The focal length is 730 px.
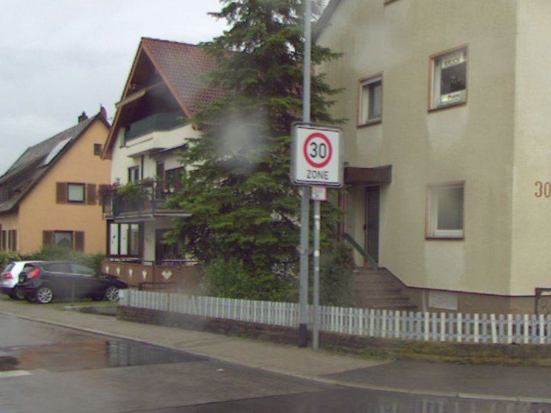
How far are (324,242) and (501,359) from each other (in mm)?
7794

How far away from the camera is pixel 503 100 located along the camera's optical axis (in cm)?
1488

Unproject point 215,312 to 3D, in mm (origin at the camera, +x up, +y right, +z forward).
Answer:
(-1976, -1163, 14013)

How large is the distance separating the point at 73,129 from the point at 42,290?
57.7ft

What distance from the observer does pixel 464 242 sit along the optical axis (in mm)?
15663

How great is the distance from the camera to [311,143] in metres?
11.5

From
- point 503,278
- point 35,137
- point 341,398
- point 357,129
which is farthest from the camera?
point 35,137

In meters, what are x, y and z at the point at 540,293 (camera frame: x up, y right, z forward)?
(-1.76, 5.52, 15.24)

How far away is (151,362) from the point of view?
1601 cm

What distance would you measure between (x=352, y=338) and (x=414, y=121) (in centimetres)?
782

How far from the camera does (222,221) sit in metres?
16.6

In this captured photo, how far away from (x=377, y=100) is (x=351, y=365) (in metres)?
9.32

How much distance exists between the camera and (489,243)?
15035mm

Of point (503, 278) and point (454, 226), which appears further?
point (454, 226)

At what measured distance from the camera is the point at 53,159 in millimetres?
40378

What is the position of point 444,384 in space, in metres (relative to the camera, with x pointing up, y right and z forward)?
(-1.94, 1.91, 8.18)

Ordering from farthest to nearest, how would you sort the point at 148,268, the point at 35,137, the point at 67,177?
the point at 35,137, the point at 67,177, the point at 148,268

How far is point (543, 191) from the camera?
1519 centimetres

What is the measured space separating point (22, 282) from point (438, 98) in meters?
15.6

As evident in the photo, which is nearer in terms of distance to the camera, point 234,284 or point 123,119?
point 234,284

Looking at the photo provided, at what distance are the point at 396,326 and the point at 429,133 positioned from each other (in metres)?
6.83

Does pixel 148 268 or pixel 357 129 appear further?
pixel 148 268

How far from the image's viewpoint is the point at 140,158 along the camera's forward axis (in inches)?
1270
